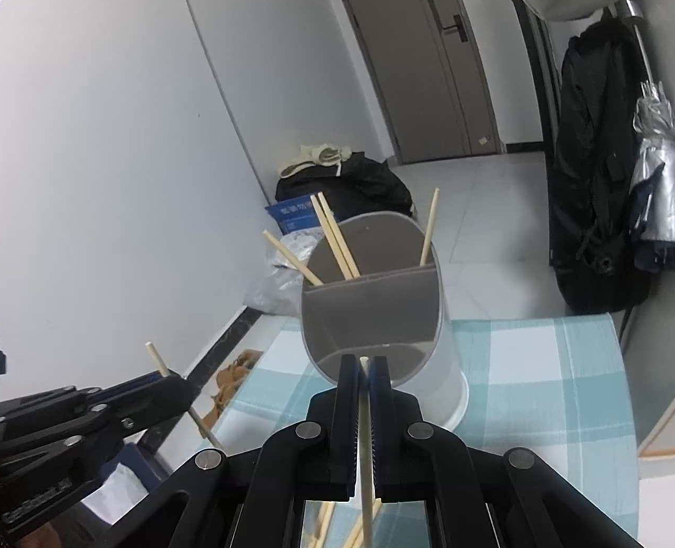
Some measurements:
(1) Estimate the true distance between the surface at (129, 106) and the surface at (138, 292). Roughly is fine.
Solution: approx 25 inches
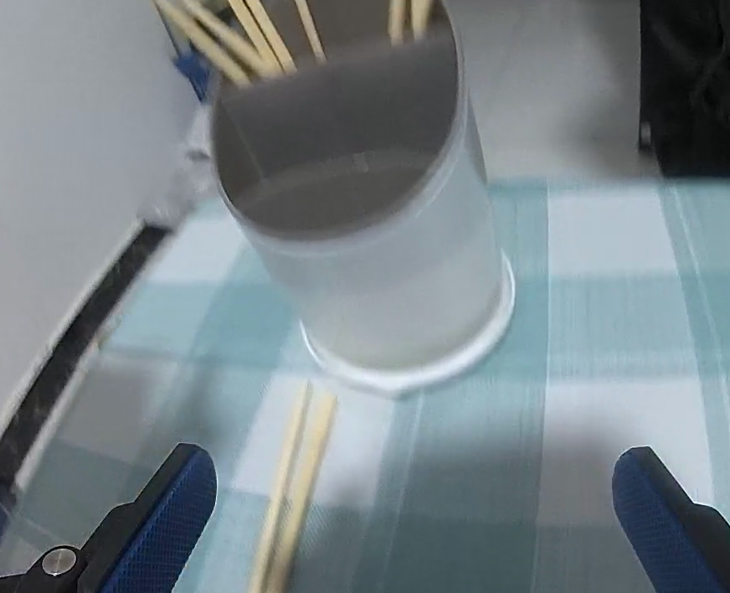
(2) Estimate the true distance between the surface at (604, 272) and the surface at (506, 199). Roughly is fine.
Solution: approx 4 inches
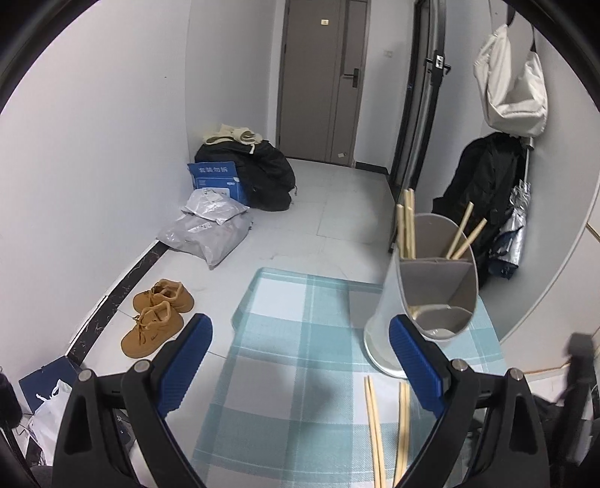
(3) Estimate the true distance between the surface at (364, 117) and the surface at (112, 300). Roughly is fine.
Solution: approx 98 inches
